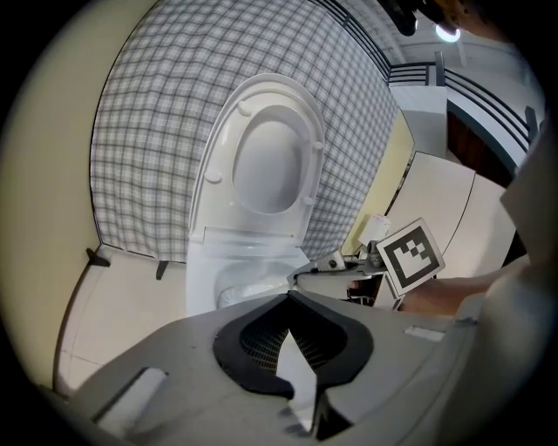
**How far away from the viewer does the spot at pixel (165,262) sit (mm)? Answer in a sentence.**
The camera is separated from the spot at pixel (165,262) by 614 mm.

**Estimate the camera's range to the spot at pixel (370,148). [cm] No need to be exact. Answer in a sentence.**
From the lens, the spot at pixel (370,148) is about 82 cm away.

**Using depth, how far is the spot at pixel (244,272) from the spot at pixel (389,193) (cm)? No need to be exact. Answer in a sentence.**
The direct distance between the spot at pixel (244,272) and the spot at pixel (389,193) works out to 174 cm.

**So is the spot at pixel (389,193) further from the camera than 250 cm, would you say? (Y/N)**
N

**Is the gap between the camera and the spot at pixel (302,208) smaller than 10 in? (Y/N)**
N

